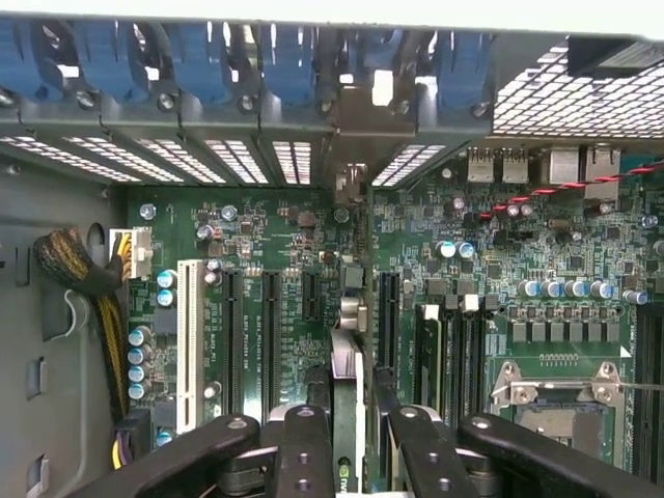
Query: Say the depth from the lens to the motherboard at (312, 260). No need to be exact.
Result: ~8 inches
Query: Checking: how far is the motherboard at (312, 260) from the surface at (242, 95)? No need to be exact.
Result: ~5 inches
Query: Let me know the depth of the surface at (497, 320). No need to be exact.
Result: ~9 inches
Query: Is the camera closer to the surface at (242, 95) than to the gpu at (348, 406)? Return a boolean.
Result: true
